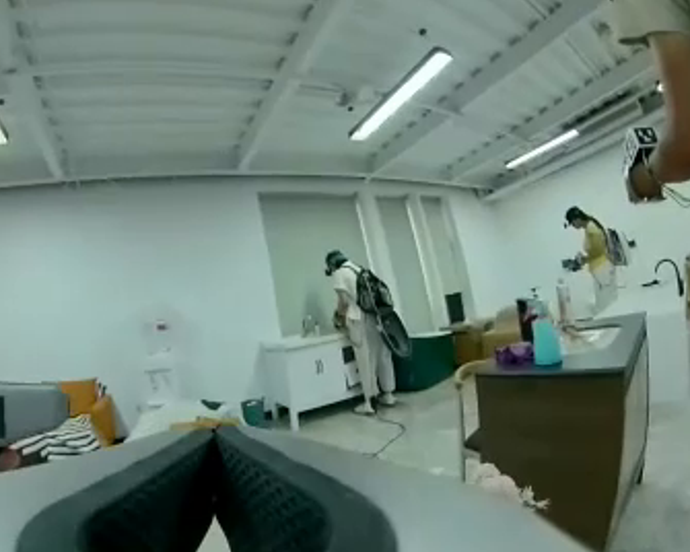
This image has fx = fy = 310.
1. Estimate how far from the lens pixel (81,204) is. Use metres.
Maybe 2.257 metres.
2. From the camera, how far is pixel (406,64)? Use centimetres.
About 256.3 centimetres.
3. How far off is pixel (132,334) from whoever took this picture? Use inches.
93.3 inches from the camera.
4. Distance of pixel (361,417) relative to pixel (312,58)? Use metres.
Straight line: 2.966 metres.
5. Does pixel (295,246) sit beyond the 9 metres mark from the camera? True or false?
false
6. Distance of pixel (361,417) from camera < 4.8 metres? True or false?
true
